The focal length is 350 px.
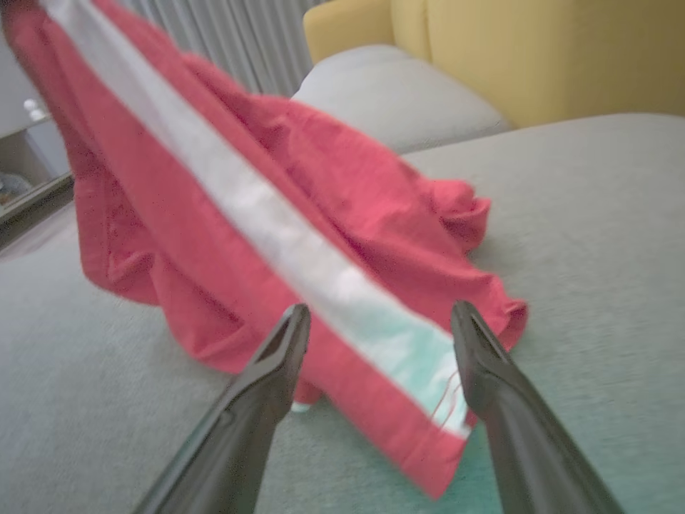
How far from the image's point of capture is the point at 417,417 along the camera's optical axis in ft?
0.451

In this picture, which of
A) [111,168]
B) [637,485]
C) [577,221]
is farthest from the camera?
[577,221]

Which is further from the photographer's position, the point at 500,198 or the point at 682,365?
the point at 500,198

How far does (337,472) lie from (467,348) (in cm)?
10.4

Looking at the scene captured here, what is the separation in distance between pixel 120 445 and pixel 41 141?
2.927m

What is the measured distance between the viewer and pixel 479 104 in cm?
75.2

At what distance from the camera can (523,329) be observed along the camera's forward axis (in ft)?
0.576

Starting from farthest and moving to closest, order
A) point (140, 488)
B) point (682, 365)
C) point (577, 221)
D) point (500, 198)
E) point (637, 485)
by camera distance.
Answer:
point (500, 198) → point (577, 221) → point (140, 488) → point (682, 365) → point (637, 485)

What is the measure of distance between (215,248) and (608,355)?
20.3 centimetres

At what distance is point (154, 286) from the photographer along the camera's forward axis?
20.5cm

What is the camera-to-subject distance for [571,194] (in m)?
0.281

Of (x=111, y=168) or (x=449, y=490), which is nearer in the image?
(x=449, y=490)

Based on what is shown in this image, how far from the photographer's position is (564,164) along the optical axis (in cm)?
33.3

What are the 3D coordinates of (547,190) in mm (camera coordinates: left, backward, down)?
(-178, -294, -58)

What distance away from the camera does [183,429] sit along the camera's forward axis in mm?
186

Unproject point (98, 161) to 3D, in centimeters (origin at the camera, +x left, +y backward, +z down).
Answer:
(13.0, -20.2, -5.1)

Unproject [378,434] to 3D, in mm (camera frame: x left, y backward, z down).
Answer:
(-15, -140, 74)

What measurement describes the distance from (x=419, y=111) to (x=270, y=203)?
2.192 ft

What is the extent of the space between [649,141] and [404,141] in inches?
14.48

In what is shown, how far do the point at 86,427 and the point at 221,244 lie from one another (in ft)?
0.457

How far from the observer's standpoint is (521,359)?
16.8 cm

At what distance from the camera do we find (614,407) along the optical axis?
0.138 meters

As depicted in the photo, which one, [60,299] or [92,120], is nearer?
[92,120]
